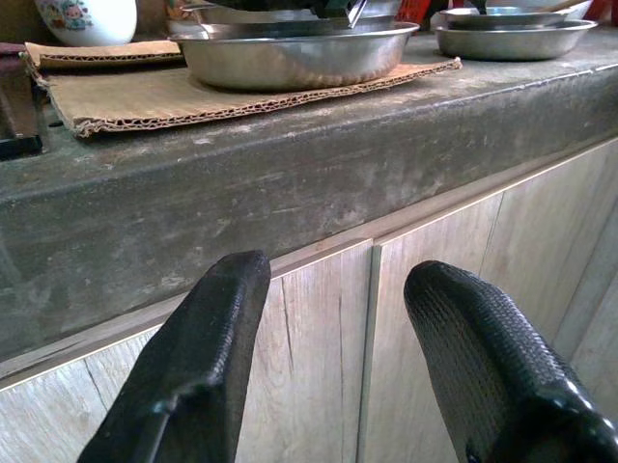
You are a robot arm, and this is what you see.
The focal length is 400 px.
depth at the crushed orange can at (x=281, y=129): Not in frame.
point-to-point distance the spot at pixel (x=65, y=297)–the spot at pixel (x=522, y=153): 36.4 centimeters.
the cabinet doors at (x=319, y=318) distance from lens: 29.3 centimeters.
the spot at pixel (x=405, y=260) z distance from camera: 31.6 centimeters.
